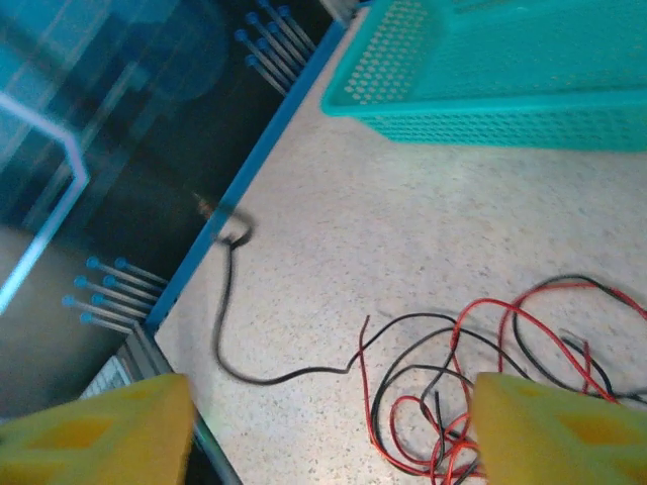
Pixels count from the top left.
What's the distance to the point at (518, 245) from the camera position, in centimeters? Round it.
35 centimeters
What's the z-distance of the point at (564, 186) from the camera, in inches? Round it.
14 inches
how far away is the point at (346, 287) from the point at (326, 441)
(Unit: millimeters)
162 millimeters
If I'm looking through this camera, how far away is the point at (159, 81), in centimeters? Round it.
63 centimeters
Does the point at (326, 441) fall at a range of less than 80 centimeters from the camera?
Yep
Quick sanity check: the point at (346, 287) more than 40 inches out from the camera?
Nope
